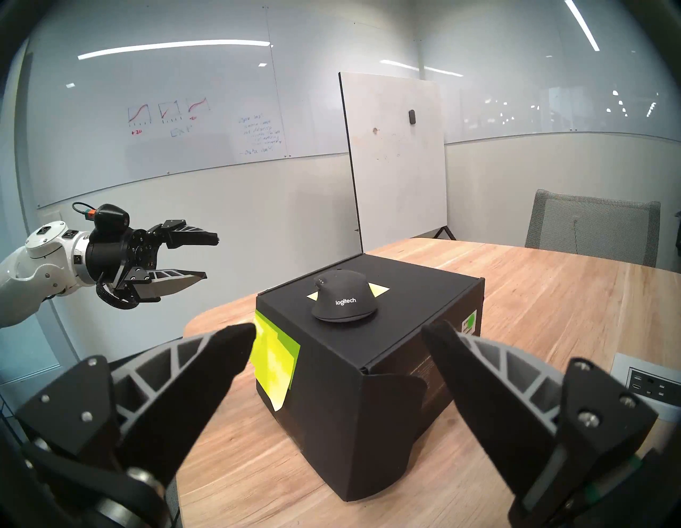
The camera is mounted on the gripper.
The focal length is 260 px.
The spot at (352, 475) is 0.047m above the work surface.
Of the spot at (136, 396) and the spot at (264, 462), the spot at (264, 462) is lower.
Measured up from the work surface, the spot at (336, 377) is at 0.134m.
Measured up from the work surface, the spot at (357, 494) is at 0.017m.
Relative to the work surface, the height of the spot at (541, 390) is 0.237m.
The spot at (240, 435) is 0.000m above the work surface.
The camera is 0.296m above the work surface.
